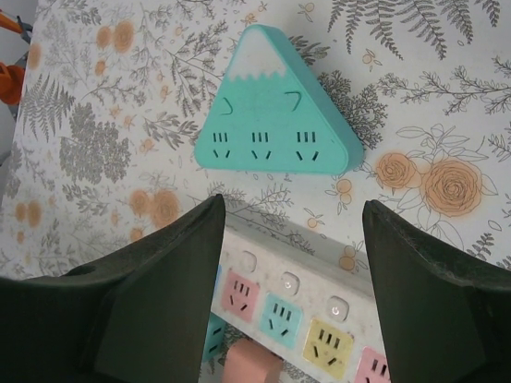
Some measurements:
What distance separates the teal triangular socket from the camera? about 28 cm
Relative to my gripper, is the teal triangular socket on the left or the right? left
